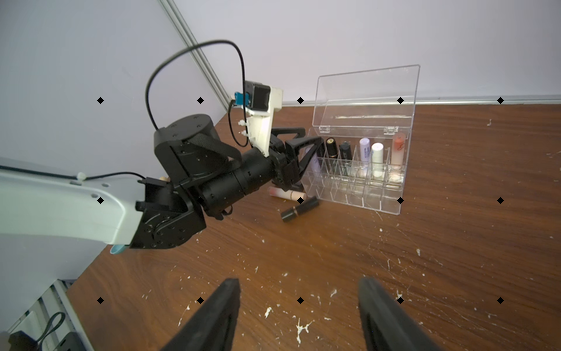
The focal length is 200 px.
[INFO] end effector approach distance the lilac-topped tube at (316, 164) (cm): 29
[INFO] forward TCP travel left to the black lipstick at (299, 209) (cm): 26
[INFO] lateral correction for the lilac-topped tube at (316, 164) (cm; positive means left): -5
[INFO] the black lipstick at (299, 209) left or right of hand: right
